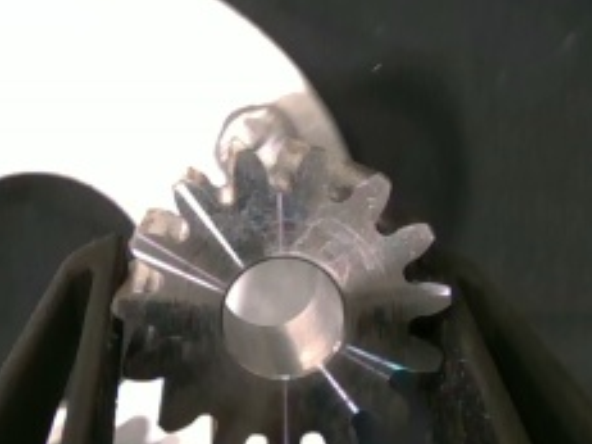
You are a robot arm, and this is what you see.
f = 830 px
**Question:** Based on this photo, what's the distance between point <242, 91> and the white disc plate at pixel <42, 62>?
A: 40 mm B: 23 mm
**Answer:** A

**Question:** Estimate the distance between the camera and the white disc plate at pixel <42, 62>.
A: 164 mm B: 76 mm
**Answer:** A

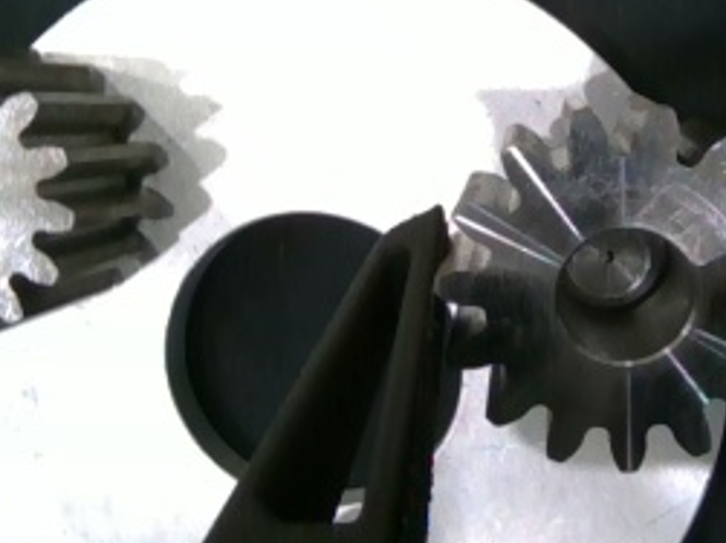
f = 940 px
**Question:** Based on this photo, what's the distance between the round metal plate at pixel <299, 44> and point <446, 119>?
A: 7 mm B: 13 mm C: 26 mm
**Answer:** C

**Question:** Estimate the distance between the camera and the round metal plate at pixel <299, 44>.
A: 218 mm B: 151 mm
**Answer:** B

